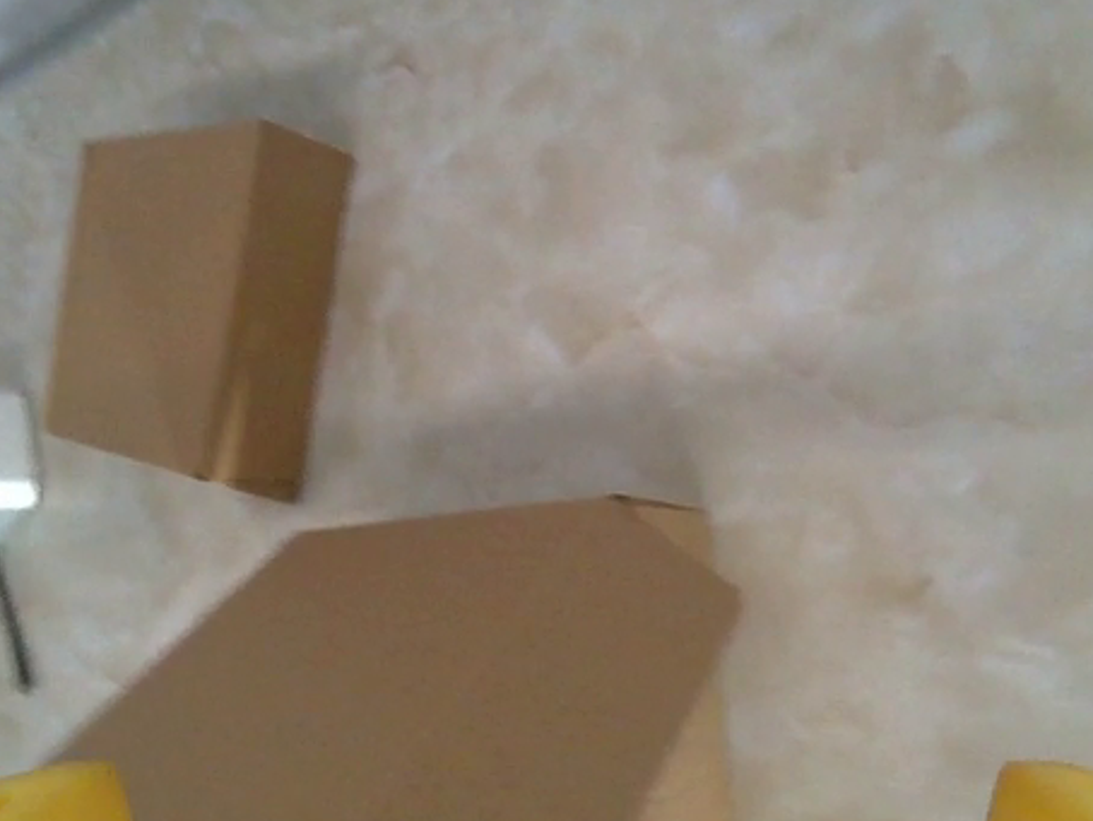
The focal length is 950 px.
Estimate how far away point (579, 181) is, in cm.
35.1
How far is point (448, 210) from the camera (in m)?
0.391
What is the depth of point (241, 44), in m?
0.495
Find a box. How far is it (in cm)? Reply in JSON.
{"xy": [198, 287], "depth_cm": 40.6}
